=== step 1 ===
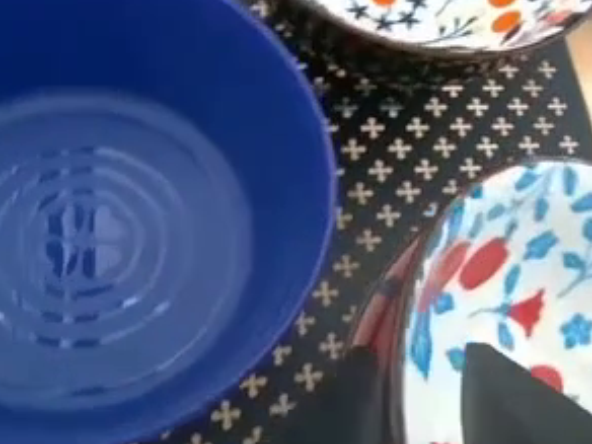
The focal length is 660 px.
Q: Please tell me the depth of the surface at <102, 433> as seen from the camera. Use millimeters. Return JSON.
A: {"value_mm": 137}
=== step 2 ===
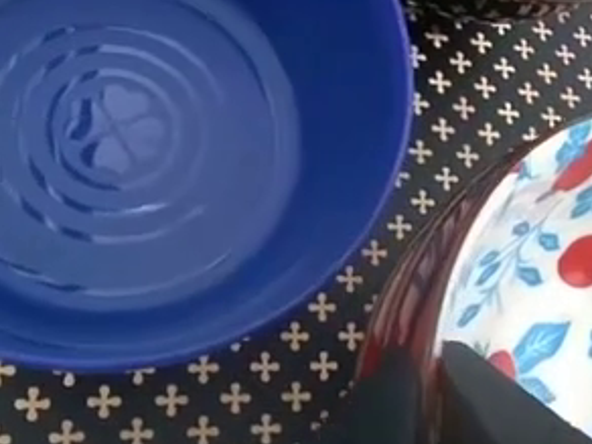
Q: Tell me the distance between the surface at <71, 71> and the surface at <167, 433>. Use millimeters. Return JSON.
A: {"value_mm": 92}
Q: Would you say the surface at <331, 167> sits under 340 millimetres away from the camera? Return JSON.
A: {"value": true}
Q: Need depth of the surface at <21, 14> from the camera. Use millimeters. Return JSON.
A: {"value_mm": 168}
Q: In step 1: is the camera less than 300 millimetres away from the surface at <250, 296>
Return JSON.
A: {"value": true}
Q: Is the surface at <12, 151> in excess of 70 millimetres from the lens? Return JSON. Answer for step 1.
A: {"value": true}
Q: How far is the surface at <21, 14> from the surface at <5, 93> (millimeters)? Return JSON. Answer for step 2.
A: {"value_mm": 20}
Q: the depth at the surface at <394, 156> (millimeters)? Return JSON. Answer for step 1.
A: {"value_mm": 218}
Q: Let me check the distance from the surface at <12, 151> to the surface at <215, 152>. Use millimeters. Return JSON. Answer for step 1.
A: {"value_mm": 53}
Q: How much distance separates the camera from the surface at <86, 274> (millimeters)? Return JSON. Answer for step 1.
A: {"value_mm": 176}
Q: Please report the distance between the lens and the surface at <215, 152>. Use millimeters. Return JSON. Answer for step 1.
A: {"value_mm": 191}
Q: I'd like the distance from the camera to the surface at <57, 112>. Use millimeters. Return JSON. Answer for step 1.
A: {"value_mm": 189}
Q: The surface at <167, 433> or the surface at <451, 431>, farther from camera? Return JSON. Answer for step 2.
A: {"value": "surface at <167, 433>"}
